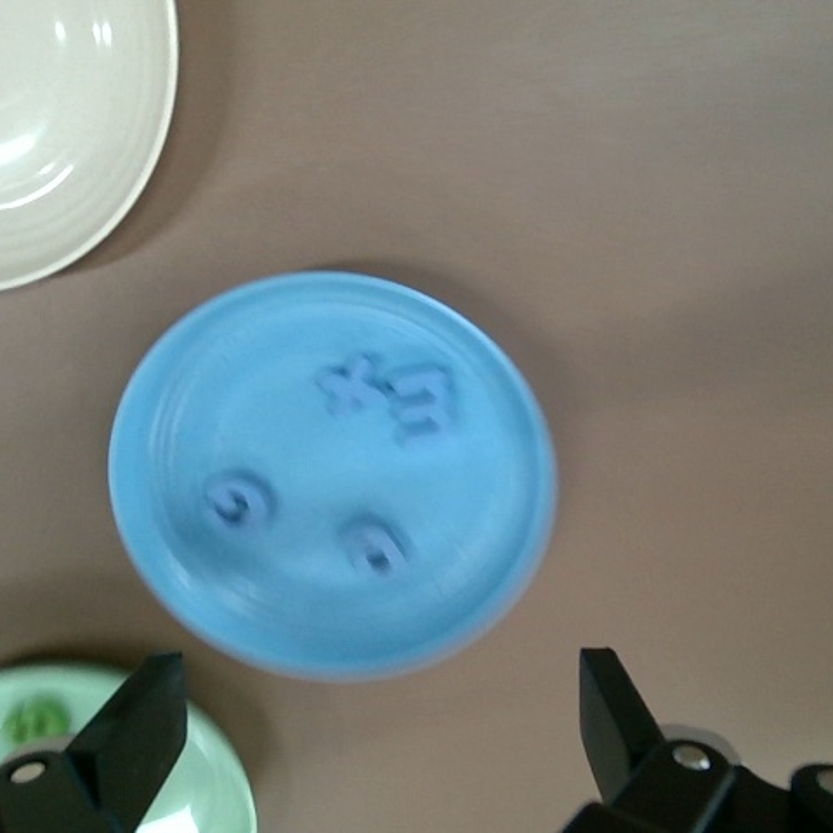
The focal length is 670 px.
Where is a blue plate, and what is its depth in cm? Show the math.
Location: (476, 488)
Endpoints: (108, 476), (554, 476)
Apparent size = 554 − 108 = 446 px
Actual size ≈ 19.9 cm
Distance = focal length × actual size / apparent size = 670 × 19.9 / 446 = 29.9 cm
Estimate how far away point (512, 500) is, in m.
0.319
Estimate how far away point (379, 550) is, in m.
0.331
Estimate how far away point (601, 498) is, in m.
0.336
